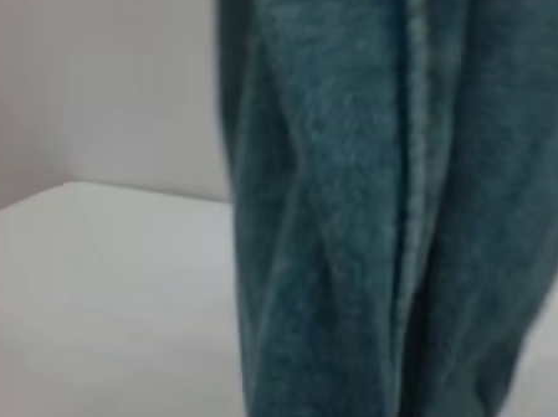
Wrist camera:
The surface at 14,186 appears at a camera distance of thirty-one inches.
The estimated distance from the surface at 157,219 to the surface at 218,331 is eight inches.
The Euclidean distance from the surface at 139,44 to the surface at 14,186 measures eleven inches.
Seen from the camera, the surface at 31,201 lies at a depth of twenty-eight inches.
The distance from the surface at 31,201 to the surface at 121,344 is thirteen inches.
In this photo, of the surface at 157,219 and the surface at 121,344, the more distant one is the surface at 157,219.
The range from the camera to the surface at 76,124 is twenty-seven inches.
